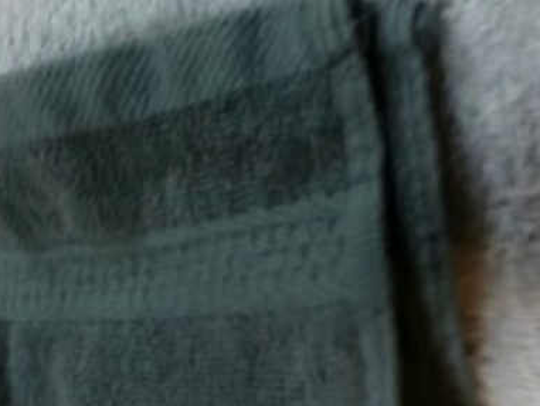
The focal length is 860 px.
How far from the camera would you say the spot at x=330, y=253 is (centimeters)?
Approx. 19.7 cm
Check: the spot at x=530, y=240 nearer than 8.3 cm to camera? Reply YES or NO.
NO
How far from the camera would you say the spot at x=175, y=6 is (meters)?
Approx. 0.219 m
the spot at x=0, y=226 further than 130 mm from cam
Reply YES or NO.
YES
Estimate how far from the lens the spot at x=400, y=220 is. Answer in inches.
Approx. 7.4 in
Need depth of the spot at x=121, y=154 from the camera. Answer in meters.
Approx. 0.234 m
